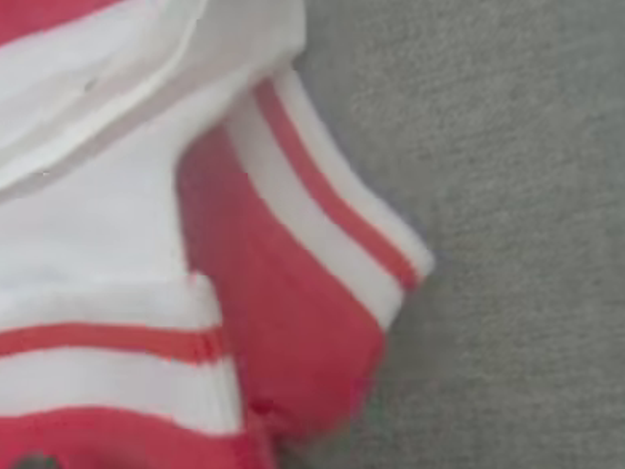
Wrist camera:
<question>How far does the spot at pixel [515, 21] lie from the point of view of this shot?</question>
<answer>About 118 mm.</answer>
<question>depth of the spot at pixel [446, 376]</question>
<answer>Around 117 mm.</answer>
<question>How far into the scene is the spot at pixel [31, 280], counting from the camera?</question>
<answer>The camera is 115 mm from the spot at pixel [31, 280].</answer>
<question>At what distance from the camera does the spot at pixel [584, 261] appear?</question>
<answer>It's 113 mm away.</answer>
